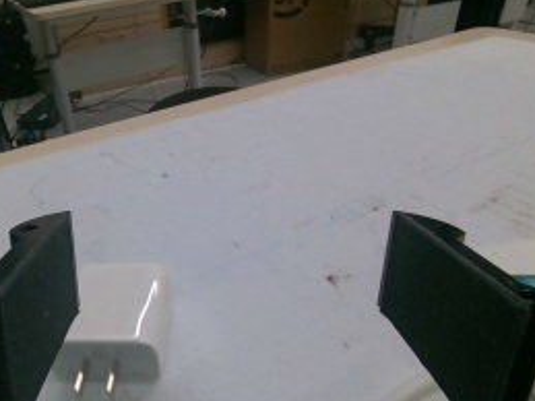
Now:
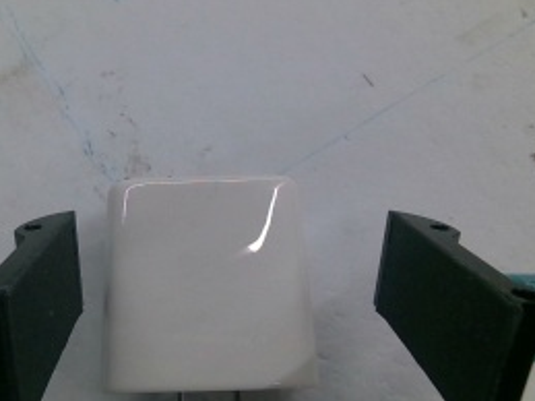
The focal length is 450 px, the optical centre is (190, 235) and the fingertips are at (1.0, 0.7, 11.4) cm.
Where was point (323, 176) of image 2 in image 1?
[203, 287]
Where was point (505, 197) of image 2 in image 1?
[307, 297]
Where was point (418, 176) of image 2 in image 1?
[258, 287]
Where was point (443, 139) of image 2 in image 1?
[275, 270]
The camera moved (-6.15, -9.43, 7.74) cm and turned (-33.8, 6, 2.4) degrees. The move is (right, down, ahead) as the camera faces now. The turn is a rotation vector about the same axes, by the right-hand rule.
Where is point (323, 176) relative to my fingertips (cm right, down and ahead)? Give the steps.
In image 1: (203, 287)
Lens distortion: small
Corrected for the turn = (203, 287) rotated by (33.8, -6, -2.4) degrees = (149, 4)
Disparity in x = 149 - 323 = -174 px
Pixels from centre = 149 - 190 = -41 px
Depth = (focal length * move right - pixels from centre * move ahead) / disparity = (450 * (-6.15) - (-41) * 7.74) / (-174) = (-2767.5 - (-317.34)) / (-174) = -2450.16 / (-174) = 14.1 cm
Right of the camera = (x - centre x) * depth / focal length = (323 - 190) * 14.1 / 450 = 4.2 cm
Down from the camera = (y - centre y) * depth / focal length = (176 - 235) * 14.1 / 450 = -1.8 cm
Offset = (right, down, depth) - fingertips = (4.2, -1.8, 14.1) - (1.0, 0.7, 11.4) = (3.2, -2.5, 2.7) cm
Would closing now pinch that exact spot? no
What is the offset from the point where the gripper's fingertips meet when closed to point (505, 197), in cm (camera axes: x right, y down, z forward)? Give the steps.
In image 1: (307, 297)
Lens distortion: small
Corrected for the turn = (307, 297) rotated by (33.8, -6, -2.4) degrees = (263, 13)
Disparity in x = 263 - 505 = -242 px
Pixels from centre = 263 - 190 = 73 px
Depth = (focal length * move right - pixels from centre * move ahead) / disparity = (450 * (-6.15) - 73 * 7.74) / (-242) = (-2767.5 - 565.02) / (-242) = -3332.52 / (-242) = 13.8 cm
Right of the camera = (x - centre x) * depth / focal length = (505 - 190) * 13.8 / 450 = 9.7 cm
Down from the camera = (y - centre y) * depth / focal length = (197 - 235) * 13.8 / 450 = -1.2 cm
Offset = (right, down, depth) - fingertips = (9.7, -1.2, 13.8) - (1.0, 0.7, 11.4) = (8.7, -1.9, 2.4) cm
Would closing now pinch that exact spot? no
